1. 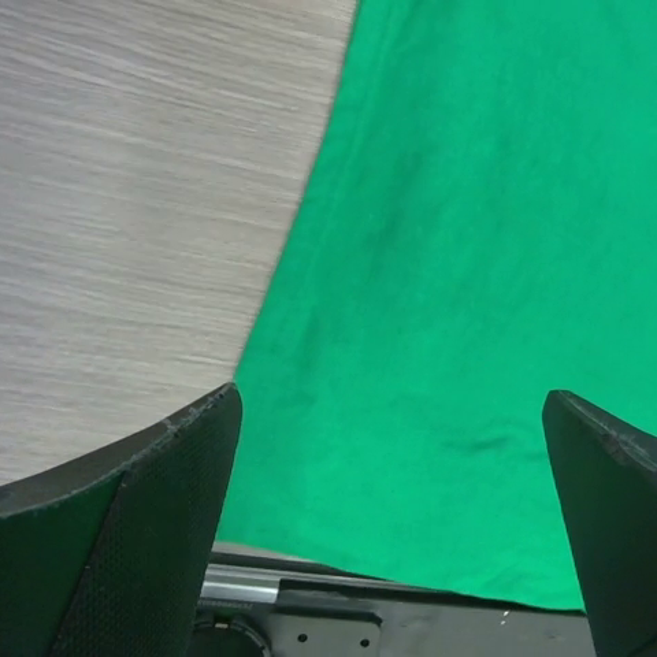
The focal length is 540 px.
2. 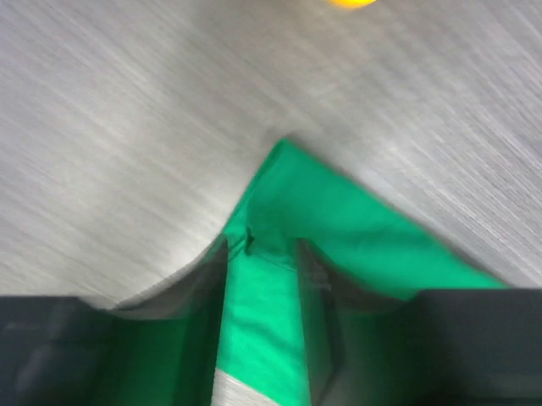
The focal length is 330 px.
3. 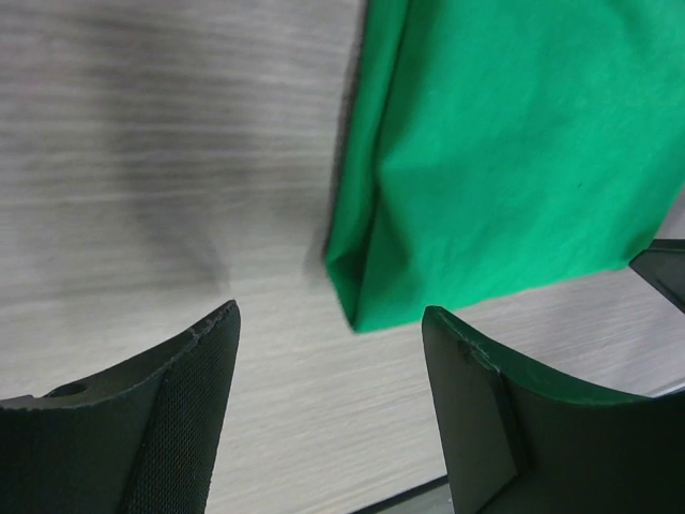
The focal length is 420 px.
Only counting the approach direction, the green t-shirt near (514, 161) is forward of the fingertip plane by 2.1 inches.
